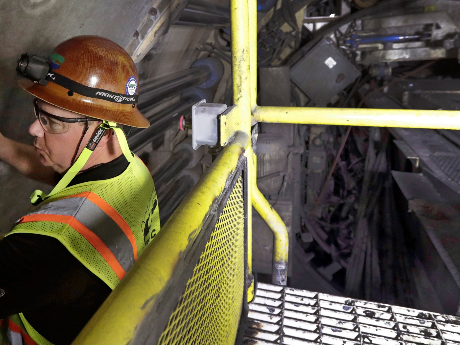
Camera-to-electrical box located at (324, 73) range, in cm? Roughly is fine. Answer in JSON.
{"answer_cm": 326}
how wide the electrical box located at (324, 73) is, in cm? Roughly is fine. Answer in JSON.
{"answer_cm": 39}
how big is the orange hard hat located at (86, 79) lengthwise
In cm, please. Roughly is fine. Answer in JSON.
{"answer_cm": 29}
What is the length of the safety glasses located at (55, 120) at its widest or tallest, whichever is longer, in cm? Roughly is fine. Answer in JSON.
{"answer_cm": 16}
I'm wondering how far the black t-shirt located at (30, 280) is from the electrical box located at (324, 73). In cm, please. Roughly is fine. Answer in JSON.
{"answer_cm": 292}
